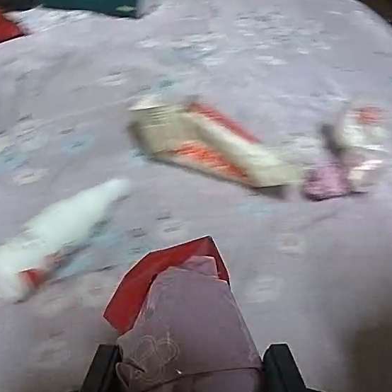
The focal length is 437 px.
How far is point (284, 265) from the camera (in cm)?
26.1
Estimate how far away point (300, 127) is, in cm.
36.3
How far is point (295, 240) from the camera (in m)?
0.275
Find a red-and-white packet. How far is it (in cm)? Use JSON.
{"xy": [211, 141], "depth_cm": 28.0}
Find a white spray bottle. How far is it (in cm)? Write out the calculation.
Location: (55, 239)
Edges: (38, 213), (73, 250)
Span in pixels = √((73 − 38)² + (250 − 213)²) = 51 px
Actual span ≈ 2.8 cm
Distance from the camera = focal length × actual span / span in pixels = 437 × 2.8 / 51 = 24.0 cm
